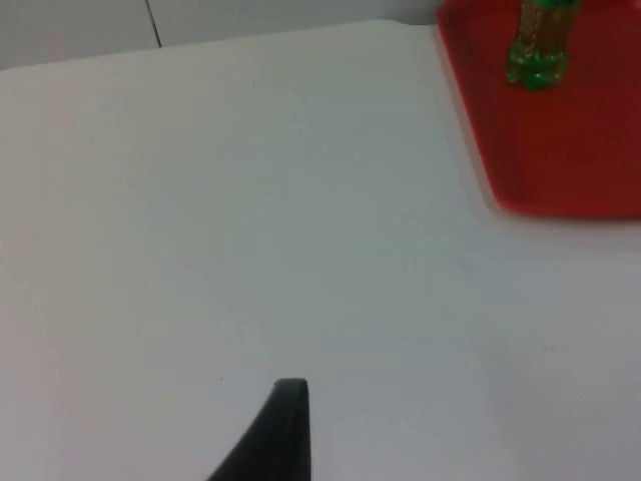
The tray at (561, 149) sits 57.8 centimeters from the camera.
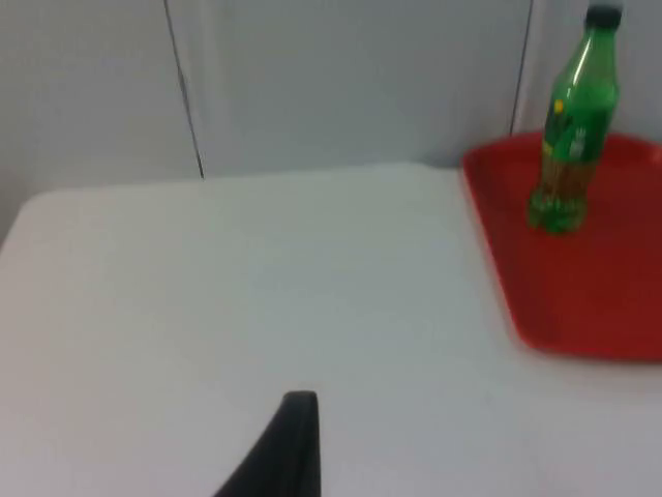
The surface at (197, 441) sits 49.6 centimeters from the camera.
